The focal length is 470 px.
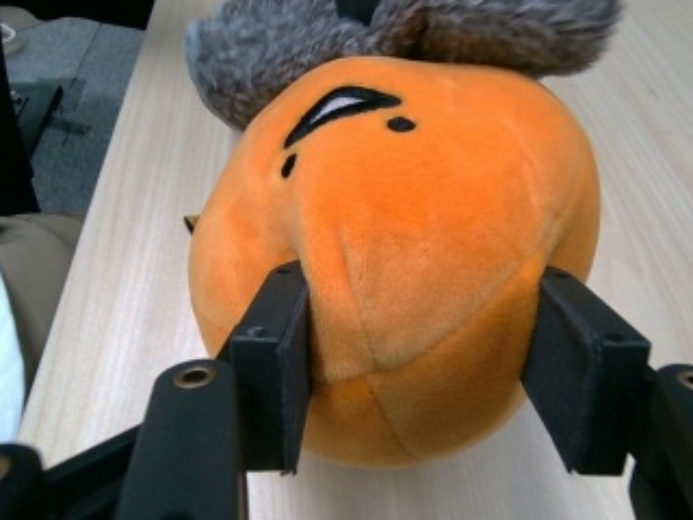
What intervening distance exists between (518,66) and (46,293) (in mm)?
278

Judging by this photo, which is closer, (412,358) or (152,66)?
(412,358)

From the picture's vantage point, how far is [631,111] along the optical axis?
301 millimetres

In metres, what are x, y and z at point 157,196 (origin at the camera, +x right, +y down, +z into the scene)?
(-0.090, -0.031, 0.230)

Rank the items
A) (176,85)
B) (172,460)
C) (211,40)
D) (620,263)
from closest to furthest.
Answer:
(172,460), (211,40), (620,263), (176,85)

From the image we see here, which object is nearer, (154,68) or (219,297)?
(219,297)

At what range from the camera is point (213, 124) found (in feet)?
0.867

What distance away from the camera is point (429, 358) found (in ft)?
0.255

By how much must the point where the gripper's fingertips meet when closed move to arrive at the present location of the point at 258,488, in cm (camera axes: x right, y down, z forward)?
(-4.3, 6.9, 4.4)

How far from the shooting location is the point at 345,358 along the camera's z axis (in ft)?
0.262

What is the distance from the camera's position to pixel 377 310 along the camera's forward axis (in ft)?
0.255

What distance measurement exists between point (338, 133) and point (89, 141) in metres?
1.333

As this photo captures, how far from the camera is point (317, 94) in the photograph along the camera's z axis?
108 millimetres

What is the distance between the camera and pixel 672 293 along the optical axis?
214 millimetres

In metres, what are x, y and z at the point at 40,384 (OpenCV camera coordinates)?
(-0.109, 0.044, 0.173)

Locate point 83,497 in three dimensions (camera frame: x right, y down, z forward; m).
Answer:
(-0.034, 0.030, 0.062)

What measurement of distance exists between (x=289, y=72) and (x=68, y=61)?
1.589 metres

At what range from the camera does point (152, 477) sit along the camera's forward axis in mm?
48

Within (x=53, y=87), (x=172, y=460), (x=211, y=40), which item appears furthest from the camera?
(x=53, y=87)

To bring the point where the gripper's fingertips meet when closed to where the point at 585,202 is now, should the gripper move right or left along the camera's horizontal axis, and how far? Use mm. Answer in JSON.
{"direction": "right", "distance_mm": 35}

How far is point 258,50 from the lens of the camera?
15.7cm

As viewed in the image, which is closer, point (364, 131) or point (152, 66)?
point (364, 131)

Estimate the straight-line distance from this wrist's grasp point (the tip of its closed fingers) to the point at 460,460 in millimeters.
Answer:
87

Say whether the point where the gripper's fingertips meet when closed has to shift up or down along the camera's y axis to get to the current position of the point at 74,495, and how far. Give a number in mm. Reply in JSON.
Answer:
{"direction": "down", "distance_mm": 23}

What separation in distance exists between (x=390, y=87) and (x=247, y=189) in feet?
0.132

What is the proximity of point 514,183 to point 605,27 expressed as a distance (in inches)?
3.07

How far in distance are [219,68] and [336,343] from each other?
0.121 m
